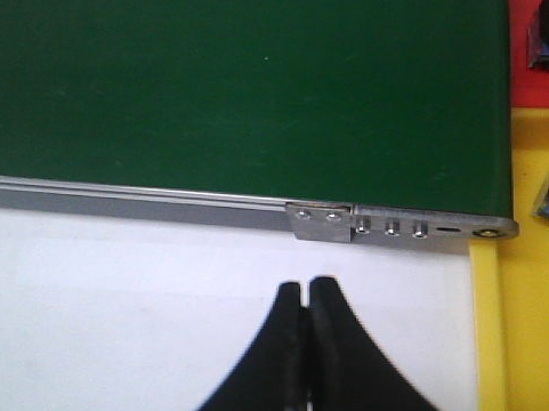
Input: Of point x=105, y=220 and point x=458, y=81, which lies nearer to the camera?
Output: point x=458, y=81
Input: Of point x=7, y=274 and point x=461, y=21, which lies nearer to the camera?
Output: point x=461, y=21
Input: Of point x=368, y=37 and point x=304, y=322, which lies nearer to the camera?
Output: point x=304, y=322
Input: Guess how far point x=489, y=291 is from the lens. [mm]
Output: 295 mm
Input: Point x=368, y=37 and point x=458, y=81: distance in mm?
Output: 54 mm
